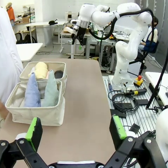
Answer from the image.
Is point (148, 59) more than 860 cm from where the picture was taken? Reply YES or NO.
NO.
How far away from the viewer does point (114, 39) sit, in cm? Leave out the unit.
252.5
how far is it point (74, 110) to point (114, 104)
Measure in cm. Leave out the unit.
38.1
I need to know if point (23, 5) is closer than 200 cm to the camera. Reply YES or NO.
NO.
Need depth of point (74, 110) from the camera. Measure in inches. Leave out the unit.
27.9
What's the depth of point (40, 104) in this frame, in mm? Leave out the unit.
656
